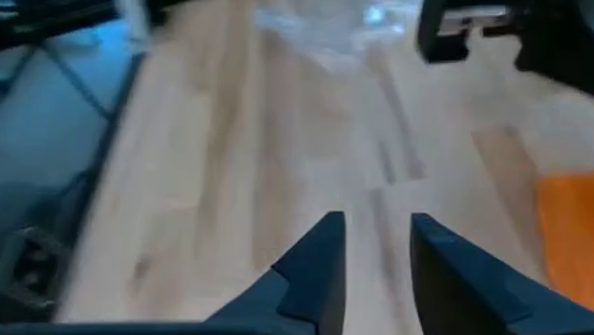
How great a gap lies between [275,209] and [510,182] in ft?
0.554

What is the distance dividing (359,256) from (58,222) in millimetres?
241

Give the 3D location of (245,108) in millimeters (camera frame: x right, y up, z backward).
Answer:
(-48, 56, -426)

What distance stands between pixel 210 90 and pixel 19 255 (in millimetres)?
225

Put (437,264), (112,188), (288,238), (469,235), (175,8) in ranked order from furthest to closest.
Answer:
(175,8) > (112,188) > (288,238) > (469,235) > (437,264)

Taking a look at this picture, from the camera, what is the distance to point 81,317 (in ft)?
1.047

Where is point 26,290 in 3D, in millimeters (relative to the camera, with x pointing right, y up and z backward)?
(-174, -79, -305)

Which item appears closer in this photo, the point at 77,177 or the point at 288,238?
the point at 288,238

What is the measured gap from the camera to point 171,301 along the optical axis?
30.7 cm

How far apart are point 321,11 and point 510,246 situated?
35.0 centimetres

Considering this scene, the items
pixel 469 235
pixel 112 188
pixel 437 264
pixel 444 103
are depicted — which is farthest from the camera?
pixel 112 188

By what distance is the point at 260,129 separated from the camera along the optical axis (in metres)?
0.401

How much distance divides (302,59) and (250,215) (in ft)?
0.630

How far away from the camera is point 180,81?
1.603 feet

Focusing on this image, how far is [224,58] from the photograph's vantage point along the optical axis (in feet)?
1.630

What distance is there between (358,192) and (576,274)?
148mm

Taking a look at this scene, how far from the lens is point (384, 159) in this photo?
13.28 inches

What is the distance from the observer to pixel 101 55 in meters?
0.582

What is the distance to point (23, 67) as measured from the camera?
2.438 metres

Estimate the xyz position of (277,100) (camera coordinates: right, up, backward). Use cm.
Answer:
(-1.7, 6.3, -42.1)

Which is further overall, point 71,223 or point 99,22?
point 99,22

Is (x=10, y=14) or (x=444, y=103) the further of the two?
(x=10, y=14)

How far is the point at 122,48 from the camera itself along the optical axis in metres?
0.568
